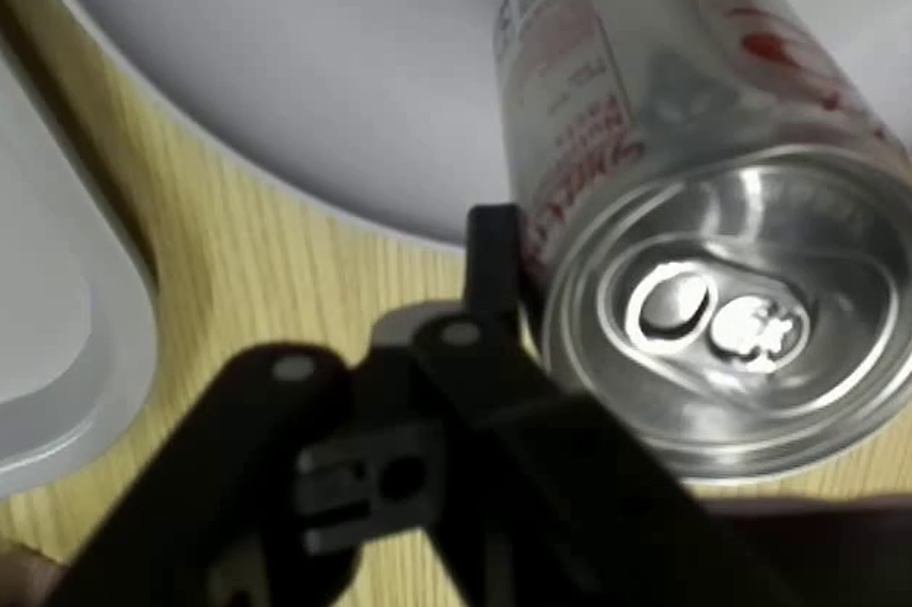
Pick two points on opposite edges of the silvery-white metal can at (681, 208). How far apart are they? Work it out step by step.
Physical size ~ 5.4 cm
Edges: (541, 320), (845, 78)
Apparent size = sqrt((845 - 541)**2 + (320 - 78)**2) = 389 px
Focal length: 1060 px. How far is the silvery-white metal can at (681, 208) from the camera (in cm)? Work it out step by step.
Depth = focal length * physical size / apparent size = 1060 * 5.4 / 389 = 14.7 cm
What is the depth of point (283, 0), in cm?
24.5
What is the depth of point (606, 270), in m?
0.138
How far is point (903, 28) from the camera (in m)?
0.260
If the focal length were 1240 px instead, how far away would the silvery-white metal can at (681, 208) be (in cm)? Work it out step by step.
Depth = focal length * physical size / apparent size = 1240 * 5.4 / 389 = 17.2 cm
